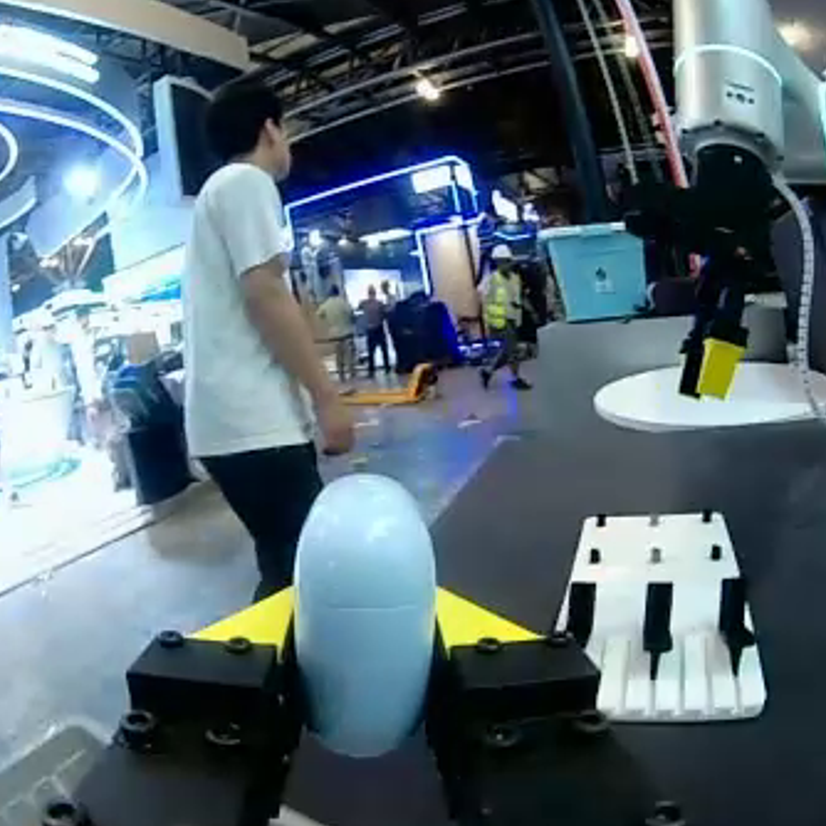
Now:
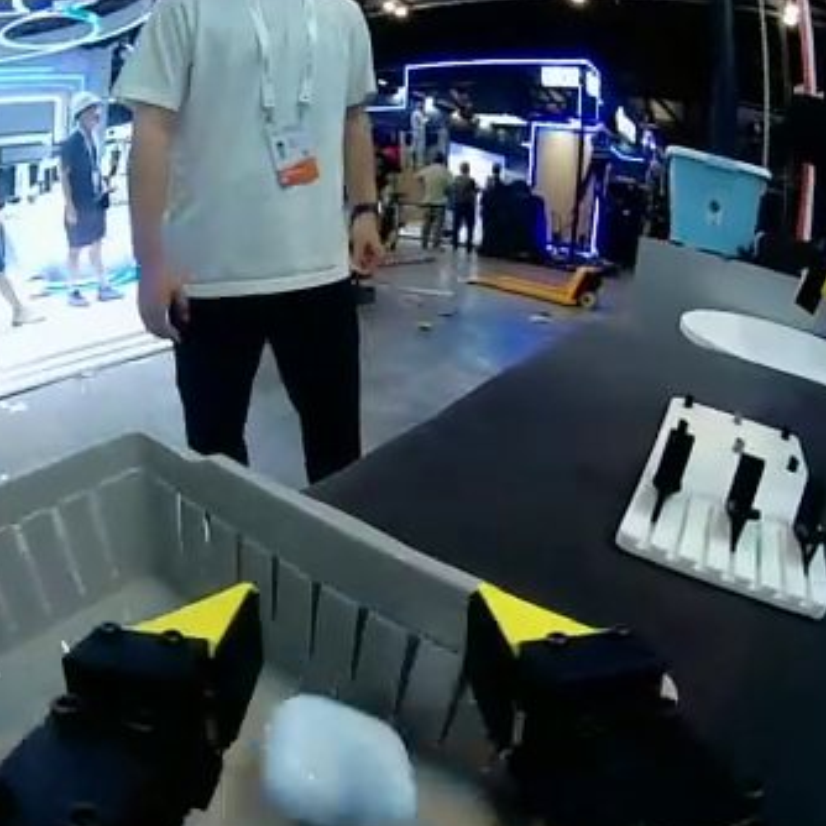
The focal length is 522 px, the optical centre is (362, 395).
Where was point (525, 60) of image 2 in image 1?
[396, 171]
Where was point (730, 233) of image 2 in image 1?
[623, 295]
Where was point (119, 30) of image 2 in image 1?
[9, 220]
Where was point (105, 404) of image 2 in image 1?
[66, 606]
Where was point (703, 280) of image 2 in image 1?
[607, 350]
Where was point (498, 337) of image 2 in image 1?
[435, 453]
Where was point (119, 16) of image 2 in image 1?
[6, 205]
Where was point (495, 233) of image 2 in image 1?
[407, 348]
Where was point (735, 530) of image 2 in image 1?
[654, 661]
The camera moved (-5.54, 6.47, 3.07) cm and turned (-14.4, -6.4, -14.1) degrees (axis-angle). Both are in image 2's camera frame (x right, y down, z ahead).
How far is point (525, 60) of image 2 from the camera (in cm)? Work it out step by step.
Same point in image 1: (396, 171)
Lens distortion: too large to triangulate
Depth ≈ 522.3 cm
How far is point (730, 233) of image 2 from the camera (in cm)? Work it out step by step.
Same point in image 1: (623, 295)
Lens distortion: too large to triangulate
Depth ≈ 131.8 cm
